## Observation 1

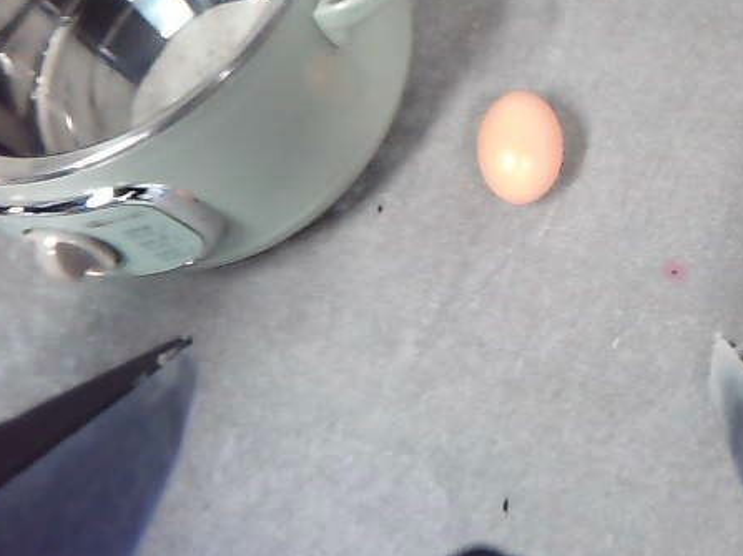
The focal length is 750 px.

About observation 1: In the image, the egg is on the right.
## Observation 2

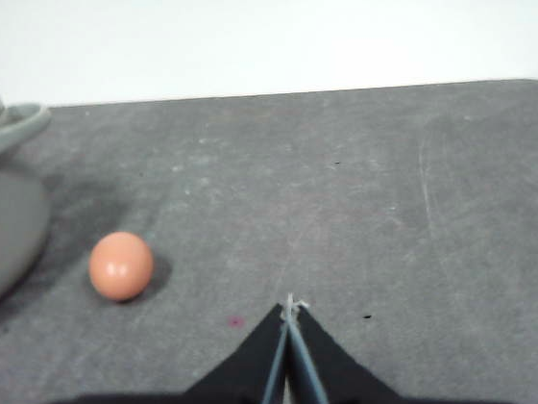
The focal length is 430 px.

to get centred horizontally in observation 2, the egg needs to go right.
